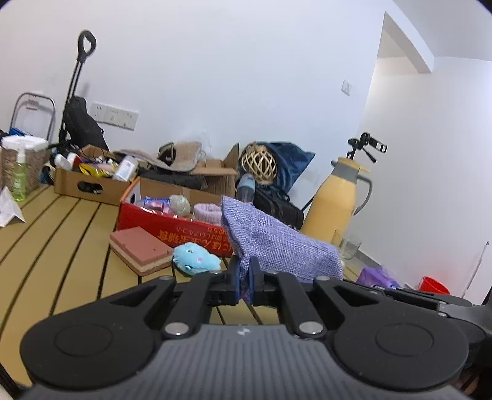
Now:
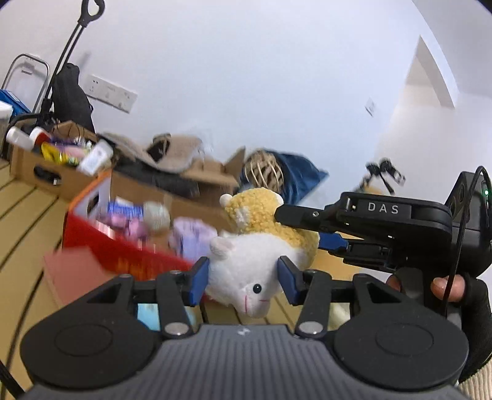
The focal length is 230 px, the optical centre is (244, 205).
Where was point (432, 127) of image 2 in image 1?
[412, 95]
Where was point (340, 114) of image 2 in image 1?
[318, 99]
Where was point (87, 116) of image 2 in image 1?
[100, 138]
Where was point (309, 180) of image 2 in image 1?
[299, 163]
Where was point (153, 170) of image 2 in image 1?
[168, 172]
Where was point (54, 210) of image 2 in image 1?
[102, 211]
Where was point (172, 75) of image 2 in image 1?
[165, 92]
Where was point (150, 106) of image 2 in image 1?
[151, 121]
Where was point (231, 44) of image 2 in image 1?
[211, 56]
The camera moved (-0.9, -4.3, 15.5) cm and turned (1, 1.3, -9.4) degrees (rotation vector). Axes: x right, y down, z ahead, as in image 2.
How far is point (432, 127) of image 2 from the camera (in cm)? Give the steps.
Same point in image 1: (412, 95)
Lens distortion: too large to triangulate
Estimated depth ~ 177.3 cm
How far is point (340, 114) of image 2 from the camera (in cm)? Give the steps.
Same point in image 1: (318, 99)
Lens distortion: too large to triangulate
Estimated depth ~ 115.8 cm
